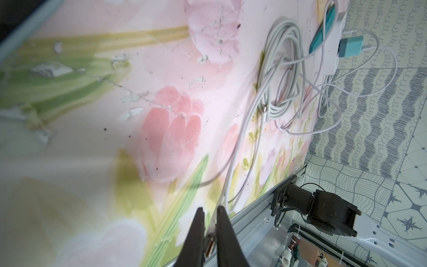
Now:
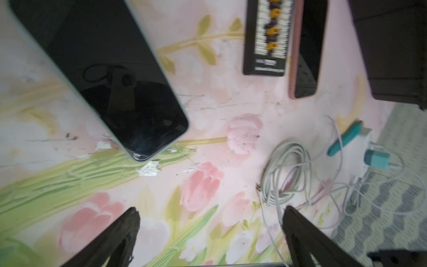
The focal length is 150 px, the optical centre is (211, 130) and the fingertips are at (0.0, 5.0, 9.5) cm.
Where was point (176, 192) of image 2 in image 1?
[124, 163]
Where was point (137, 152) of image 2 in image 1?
out of view
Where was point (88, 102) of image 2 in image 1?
out of view
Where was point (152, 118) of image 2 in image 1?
out of view
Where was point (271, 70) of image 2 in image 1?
out of view
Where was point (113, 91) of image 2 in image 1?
out of view
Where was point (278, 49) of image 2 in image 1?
out of view
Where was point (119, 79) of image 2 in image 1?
out of view
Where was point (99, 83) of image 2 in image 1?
out of view
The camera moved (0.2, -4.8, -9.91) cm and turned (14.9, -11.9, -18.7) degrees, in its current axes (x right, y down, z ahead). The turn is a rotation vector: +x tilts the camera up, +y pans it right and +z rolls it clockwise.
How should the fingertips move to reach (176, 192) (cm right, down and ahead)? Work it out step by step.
Same point in image 1: (124, 163)
Lens distortion: small
Without the rotation = (124, 163) rotated by (-14.9, 11.9, 18.7) degrees = (145, 176)
Disparity in x = 145 - 176 = -31 px
Pixels from centre = 145 - 211 = -66 px
Depth = (focal length * move right - pixels from centre * move ahead) / disparity = (150 * 0.2 - (-66) * (-9.91)) / (-31) = (30 - 654.06) / (-31) = -624.06 / (-31) = 20.1 cm
Right of the camera ~ -4.6 cm
Down from the camera ~ 7.9 cm
Offset = (right, down, depth) - fingertips = (-4.6, 7.9, 20.1) - (0.0, 5.0, 9.5) = (-4.6, 2.9, 10.6) cm
Between the fingers? no
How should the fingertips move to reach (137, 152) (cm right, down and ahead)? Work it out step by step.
Same point in image 1: out of view, so can't triangulate
Depth ~ 15.9 cm
Right of the camera = (x - centre x) * depth / focal length = (137 - 211) * 15.9 / 150 = -7.8 cm
Down from the camera = (y - centre y) * depth / focal length = (152 - 130) * 15.9 / 150 = 2.3 cm
Offset = (right, down, depth) - fingertips = (-7.8, 2.3, 15.9) - (0.0, 5.0, 9.5) = (-7.8, -2.7, 6.4) cm
Between the fingers? no
